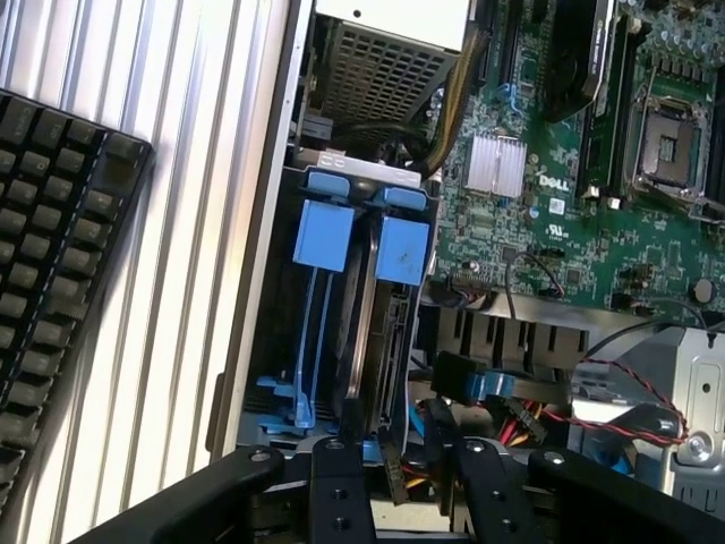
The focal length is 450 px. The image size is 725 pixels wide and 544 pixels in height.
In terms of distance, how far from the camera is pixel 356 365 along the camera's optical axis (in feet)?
0.63

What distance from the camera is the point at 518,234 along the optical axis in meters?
0.35

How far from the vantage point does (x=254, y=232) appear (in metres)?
0.16

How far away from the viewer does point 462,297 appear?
1.091 ft

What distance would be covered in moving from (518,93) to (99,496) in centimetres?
43.6

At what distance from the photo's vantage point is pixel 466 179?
1.105 ft

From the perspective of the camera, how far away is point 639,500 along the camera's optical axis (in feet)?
0.28

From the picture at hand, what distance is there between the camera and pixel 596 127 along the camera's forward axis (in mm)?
352

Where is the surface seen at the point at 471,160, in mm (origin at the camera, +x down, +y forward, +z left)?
(-88, 335, -83)

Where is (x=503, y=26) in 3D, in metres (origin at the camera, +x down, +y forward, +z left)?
(-0.199, 0.351, -0.113)

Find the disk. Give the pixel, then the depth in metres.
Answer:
[364,306], 0.193 metres

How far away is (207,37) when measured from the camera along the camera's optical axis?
33.2 centimetres

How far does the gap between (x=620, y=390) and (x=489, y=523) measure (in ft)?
0.95

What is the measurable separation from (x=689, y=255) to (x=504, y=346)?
237 millimetres

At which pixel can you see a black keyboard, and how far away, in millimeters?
[57, 261], 279 millimeters

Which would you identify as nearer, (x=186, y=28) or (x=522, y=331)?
(x=522, y=331)

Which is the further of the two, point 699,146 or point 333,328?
point 699,146

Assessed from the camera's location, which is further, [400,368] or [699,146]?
[699,146]

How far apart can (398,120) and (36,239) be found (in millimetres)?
233
